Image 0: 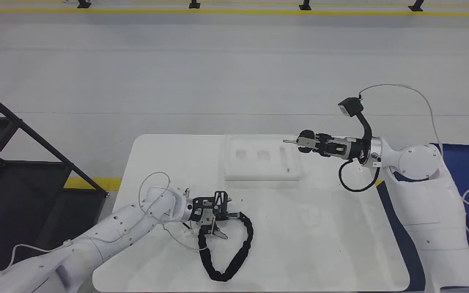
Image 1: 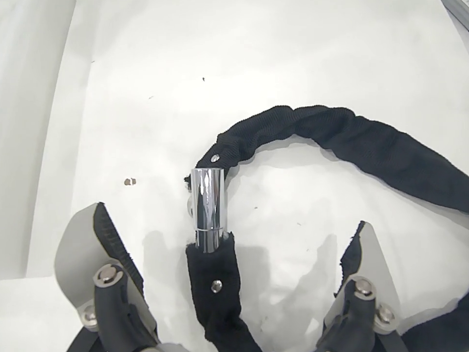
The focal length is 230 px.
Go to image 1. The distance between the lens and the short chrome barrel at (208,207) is 12.9 cm.
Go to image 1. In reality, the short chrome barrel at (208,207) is 2.0 cm wide.
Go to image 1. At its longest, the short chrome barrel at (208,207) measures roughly 4.7 cm.
